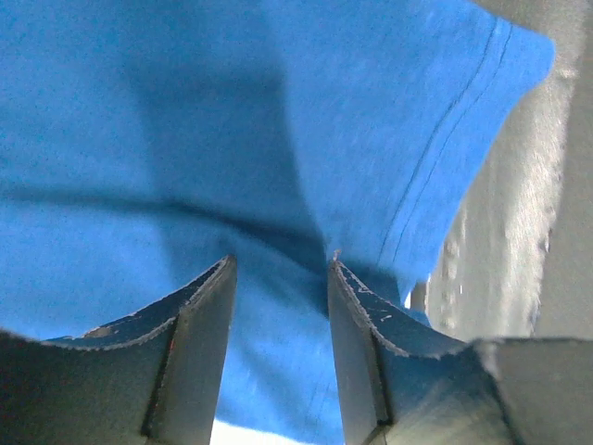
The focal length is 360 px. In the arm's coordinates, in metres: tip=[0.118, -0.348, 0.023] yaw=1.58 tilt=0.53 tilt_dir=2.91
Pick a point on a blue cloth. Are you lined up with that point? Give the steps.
Blue cloth: pixel (232, 112)
Where the gripper would land: (278, 255)
Gap right in the image ≈ -0.016 m
Gap up in the image ≈ 0.060 m
Image right, in the arm's axes = (cos(yaw), sin(yaw)) = (cos(1.58), sin(1.58)) = (-0.009, 1.000)
Image up, in the arm's axes = (-sin(yaw), cos(yaw)) = (-1.000, -0.009)
Move = gap right * image right + gap up * image up = -0.016 * (-0.009, 1.000) + 0.060 * (-1.000, -0.009) = (-0.060, -0.017) m
New position = tip + move = (0.118, -0.348) + (-0.060, -0.017) = (0.058, -0.365) m
Distance to move = sqrt((-0.060)^2 + (-0.017)^2) = 0.062 m
Lined up (within 0.02 m)? 0.062 >= 0.02, so no
